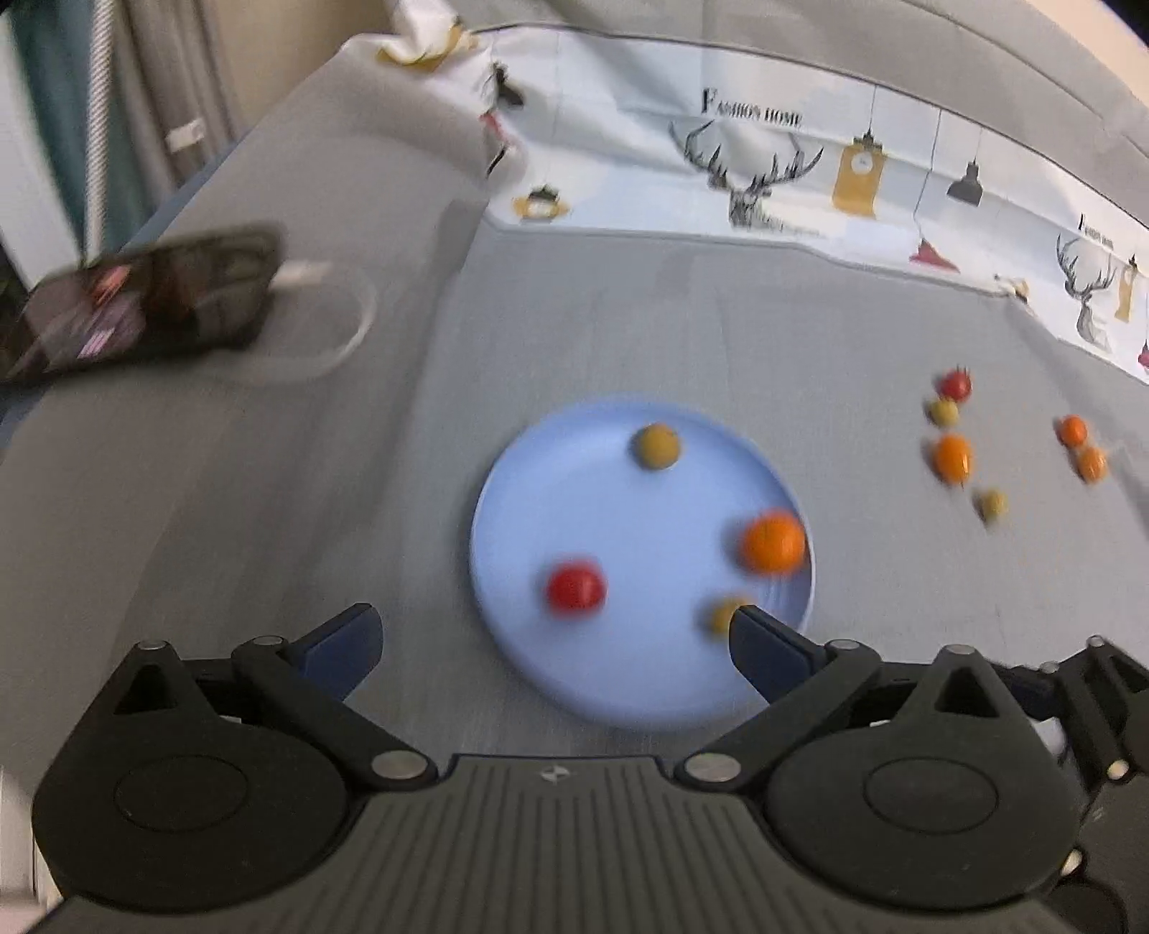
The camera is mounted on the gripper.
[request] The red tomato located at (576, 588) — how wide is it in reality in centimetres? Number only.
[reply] 3.0
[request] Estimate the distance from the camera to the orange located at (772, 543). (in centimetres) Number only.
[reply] 27.9
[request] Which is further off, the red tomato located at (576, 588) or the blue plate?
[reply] blue plate
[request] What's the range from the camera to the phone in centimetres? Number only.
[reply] 17.3
